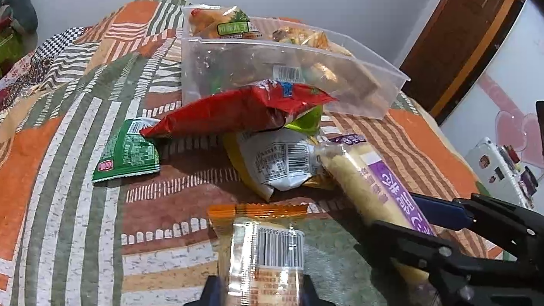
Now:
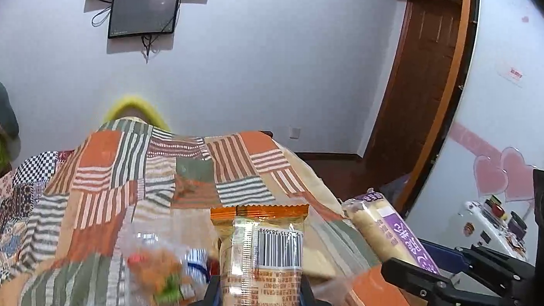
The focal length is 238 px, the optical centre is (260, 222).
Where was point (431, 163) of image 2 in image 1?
[456, 102]
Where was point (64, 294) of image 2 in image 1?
[91, 78]
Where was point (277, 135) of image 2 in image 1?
hidden
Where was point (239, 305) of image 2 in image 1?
moved
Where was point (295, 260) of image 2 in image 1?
moved
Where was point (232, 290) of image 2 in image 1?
moved
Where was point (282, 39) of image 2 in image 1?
out of view
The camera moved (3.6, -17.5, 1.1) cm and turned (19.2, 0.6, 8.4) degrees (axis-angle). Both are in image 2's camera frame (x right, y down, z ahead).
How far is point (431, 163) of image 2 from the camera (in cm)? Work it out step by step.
Same point in image 1: (456, 102)
Lens distortion: too large to triangulate
Estimated depth ≈ 107.6 cm
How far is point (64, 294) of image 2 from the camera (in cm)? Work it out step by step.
Same point in image 1: (91, 78)
Lens distortion: too large to triangulate
Estimated depth ≈ 23.6 cm
